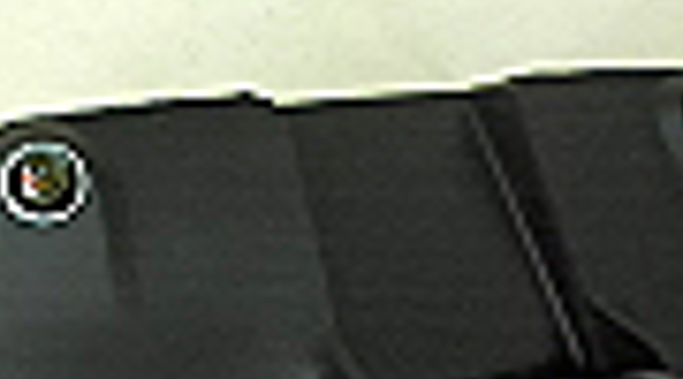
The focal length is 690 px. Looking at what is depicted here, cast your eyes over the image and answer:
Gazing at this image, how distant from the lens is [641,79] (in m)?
0.612

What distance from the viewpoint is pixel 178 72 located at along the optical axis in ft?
2.588

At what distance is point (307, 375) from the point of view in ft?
1.382

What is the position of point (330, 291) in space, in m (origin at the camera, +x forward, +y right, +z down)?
(0.484, -0.009, 0.072)

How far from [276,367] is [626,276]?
273mm

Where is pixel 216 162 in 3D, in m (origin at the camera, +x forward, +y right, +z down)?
(0.463, -0.085, -0.018)

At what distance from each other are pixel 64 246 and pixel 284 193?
0.148m

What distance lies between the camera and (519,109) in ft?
1.852

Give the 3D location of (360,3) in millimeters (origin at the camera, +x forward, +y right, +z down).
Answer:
(829, 19, -215)

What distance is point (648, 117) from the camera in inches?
23.58

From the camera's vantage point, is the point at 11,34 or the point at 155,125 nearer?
the point at 155,125

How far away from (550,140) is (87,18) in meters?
0.503

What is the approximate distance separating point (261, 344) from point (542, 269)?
0.764 ft

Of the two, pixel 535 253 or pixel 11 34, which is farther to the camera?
pixel 11 34

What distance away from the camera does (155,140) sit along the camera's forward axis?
17.92 inches

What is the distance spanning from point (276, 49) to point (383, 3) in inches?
5.19

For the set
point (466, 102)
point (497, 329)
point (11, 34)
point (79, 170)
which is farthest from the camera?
point (11, 34)

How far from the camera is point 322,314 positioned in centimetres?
44.1

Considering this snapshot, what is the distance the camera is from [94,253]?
0.416 metres

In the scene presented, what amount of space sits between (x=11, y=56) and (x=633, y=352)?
25.50 inches

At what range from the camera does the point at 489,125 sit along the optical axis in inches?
23.15

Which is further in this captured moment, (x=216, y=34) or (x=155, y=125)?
(x=216, y=34)

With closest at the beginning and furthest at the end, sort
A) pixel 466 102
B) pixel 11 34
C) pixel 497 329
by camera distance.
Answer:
pixel 497 329
pixel 466 102
pixel 11 34
